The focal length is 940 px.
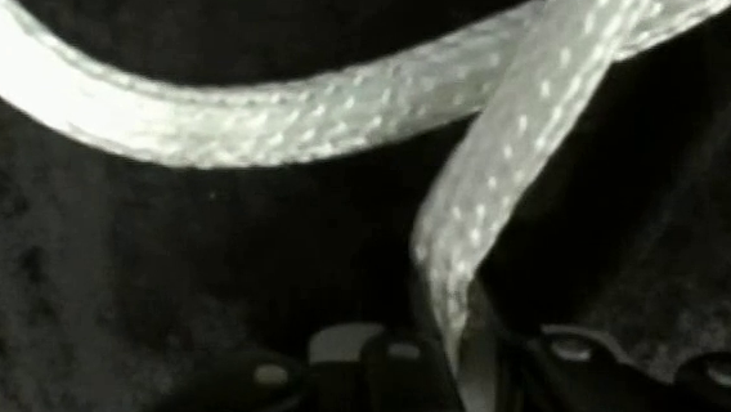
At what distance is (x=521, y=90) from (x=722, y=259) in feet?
0.22

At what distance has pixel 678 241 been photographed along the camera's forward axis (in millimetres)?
183

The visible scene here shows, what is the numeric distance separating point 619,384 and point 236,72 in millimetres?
81

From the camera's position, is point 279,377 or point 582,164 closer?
point 279,377

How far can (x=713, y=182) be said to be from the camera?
17.9 centimetres

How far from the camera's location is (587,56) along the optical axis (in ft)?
0.46

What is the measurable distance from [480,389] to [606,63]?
0.182ft

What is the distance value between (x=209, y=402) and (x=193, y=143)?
0.06m

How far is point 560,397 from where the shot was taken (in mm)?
127

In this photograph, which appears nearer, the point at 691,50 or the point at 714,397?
the point at 714,397

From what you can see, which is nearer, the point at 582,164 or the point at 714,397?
the point at 714,397

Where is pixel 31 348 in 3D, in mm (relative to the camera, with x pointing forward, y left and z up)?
(180, 66, -28)

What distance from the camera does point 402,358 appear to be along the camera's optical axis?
0.422 ft

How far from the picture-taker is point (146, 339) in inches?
7.16

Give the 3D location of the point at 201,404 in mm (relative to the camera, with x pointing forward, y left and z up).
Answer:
(113, 20, -24)

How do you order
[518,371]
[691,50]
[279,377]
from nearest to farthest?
[279,377] → [518,371] → [691,50]

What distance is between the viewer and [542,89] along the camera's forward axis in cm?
14.1

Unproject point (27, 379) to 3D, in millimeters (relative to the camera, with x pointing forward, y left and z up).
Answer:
(183, 67, -35)

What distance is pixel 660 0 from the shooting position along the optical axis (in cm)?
14.9

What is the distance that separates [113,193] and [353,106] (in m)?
0.05

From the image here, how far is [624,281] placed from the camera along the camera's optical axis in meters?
0.18

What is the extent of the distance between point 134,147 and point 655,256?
9.9 cm

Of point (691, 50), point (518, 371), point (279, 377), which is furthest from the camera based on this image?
point (691, 50)
